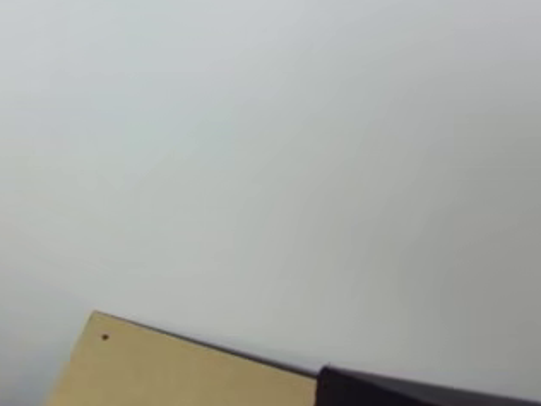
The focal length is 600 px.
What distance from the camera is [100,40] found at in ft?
1.292

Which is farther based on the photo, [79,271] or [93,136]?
[79,271]

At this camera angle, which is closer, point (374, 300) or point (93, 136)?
point (93, 136)

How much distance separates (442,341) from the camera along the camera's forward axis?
539 mm

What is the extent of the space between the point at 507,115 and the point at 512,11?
7.6cm

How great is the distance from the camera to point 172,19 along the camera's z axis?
0.378 m

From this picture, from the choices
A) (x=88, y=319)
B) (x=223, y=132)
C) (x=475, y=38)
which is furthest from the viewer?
(x=88, y=319)

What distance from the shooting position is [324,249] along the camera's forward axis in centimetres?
48.7

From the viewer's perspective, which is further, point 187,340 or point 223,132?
point 187,340

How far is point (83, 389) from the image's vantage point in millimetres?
512

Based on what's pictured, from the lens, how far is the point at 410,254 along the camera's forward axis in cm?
47.8

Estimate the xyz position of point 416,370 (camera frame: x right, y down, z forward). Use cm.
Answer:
(15.2, 16.5, 57.0)

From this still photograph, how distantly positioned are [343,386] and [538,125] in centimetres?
34.7

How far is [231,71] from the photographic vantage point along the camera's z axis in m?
0.397

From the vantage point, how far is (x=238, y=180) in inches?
17.98

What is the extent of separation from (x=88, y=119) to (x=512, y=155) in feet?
1.049

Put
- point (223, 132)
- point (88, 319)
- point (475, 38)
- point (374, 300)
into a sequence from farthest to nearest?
point (88, 319), point (374, 300), point (223, 132), point (475, 38)

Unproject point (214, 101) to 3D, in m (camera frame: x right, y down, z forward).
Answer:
(-0.038, -0.072, 0.415)

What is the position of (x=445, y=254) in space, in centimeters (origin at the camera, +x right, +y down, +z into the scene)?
(14.5, 4.0, 47.1)

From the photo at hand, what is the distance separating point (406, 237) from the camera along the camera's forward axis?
466mm

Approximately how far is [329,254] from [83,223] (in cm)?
21.9

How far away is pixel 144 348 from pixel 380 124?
321mm

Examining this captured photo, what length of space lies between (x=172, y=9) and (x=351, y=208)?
199 mm
